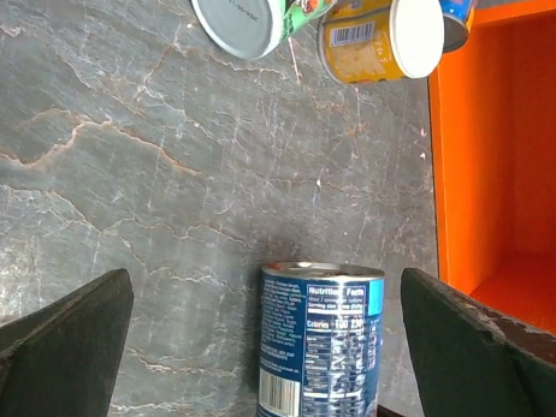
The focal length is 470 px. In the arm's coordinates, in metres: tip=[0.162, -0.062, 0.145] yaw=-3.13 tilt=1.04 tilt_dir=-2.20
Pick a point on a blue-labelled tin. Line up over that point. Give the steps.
Blue-labelled tin: at (320, 309)
Where the gripper would land: (75, 236)
Offset right in the image ≈ 0.116 m
Offset up in the image ≈ -0.051 m
Image right, in the arm's axes = (cos(yaw), sin(yaw)) = (cos(-3.13), sin(-3.13)) = (-1.000, -0.012)
Image up, in the arm's axes = (-sin(yaw), cos(yaw)) = (0.012, -1.000)
Move = offset right × image right + offset up × image up = 0.116 × (-1.000, -0.012) + (-0.051) × (0.012, -1.000) = (-0.117, 0.050) m
Target = tip + move = (0.162, -0.062) + (-0.117, 0.050) = (0.045, -0.012) m
Distance to move = √((-0.117)² + 0.050²) = 0.127 m
Lined up before moving (within 0.02 m)? 0.127 ≥ 0.02, so no
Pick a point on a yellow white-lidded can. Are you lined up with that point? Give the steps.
Yellow white-lidded can: at (385, 36)
Where the gripper would land: (75, 236)
Offset right in the image ≈ 0.195 m
Offset up in the image ≈ 0.124 m
Image right, in the arm's axes = (cos(yaw), sin(yaw)) = (cos(-3.13), sin(-3.13)) = (-1.000, -0.012)
Image up, in the arm's axes = (-sin(yaw), cos(yaw)) = (0.012, -1.000)
Move = offset right × image right + offset up × image up = 0.195 × (-1.000, -0.012) + 0.124 × (0.012, -1.000) = (-0.194, -0.126) m
Target = tip + move = (0.162, -0.062) + (-0.194, -0.126) = (-0.032, -0.188) m
Distance to move = √((-0.194)² + (-0.126)²) = 0.231 m
Lined up (within 0.02 m)? 0.231 ≥ 0.02, so no
